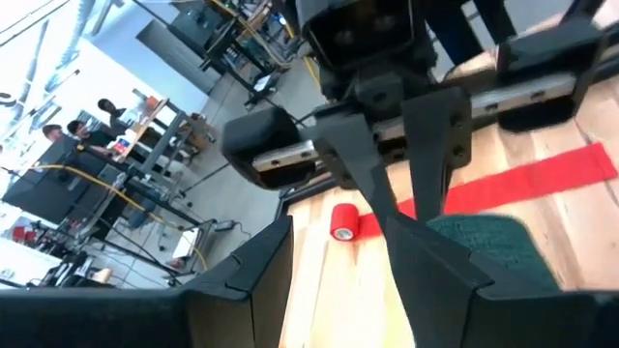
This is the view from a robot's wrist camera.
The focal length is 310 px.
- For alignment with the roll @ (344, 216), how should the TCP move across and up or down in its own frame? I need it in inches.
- Right 1.7 in, down 7.3 in
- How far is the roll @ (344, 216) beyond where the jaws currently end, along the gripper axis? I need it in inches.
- 14.8 in
